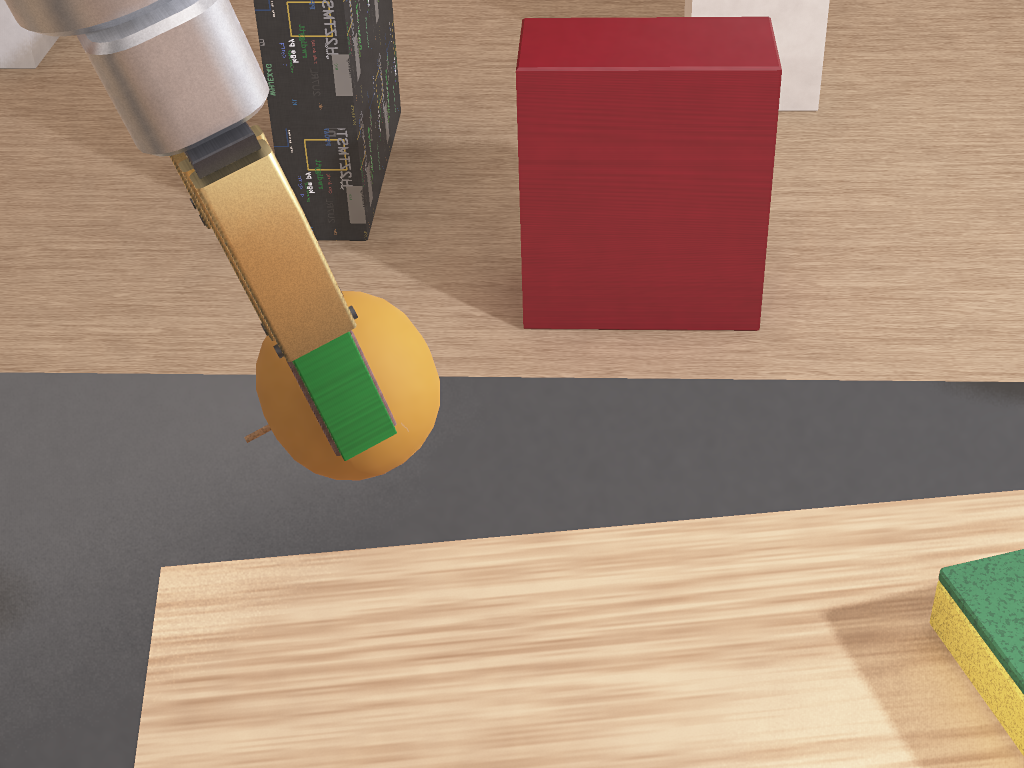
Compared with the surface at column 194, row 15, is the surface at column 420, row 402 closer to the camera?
No

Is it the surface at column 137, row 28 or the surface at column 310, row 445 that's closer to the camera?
surface at column 137, row 28

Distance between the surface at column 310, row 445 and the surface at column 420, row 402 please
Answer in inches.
1.7

